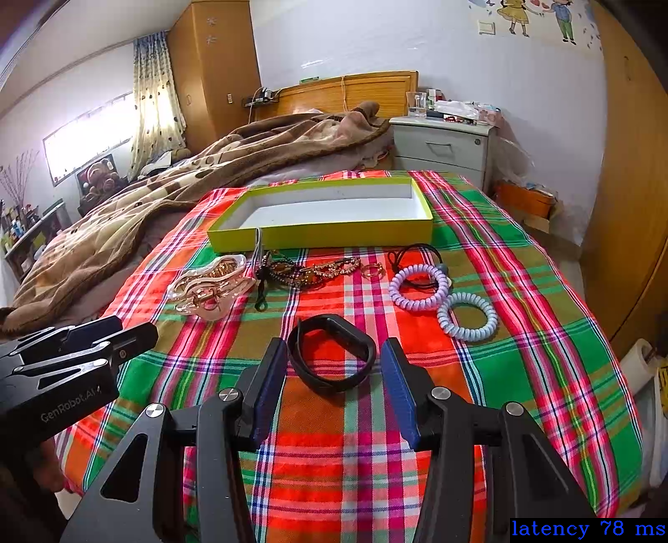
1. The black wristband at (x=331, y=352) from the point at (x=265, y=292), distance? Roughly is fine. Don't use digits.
ten centimetres
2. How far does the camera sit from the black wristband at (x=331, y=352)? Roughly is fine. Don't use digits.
nineteen centimetres
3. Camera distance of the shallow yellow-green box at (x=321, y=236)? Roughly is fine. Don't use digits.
twenty-nine centimetres
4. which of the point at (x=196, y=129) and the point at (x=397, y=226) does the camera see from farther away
the point at (x=196, y=129)
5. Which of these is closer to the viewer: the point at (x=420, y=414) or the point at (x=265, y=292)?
the point at (x=420, y=414)
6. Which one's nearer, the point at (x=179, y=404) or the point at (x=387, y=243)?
the point at (x=179, y=404)
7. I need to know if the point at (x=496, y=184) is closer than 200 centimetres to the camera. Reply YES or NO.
YES
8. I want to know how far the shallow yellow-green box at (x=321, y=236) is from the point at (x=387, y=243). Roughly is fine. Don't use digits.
eight centimetres
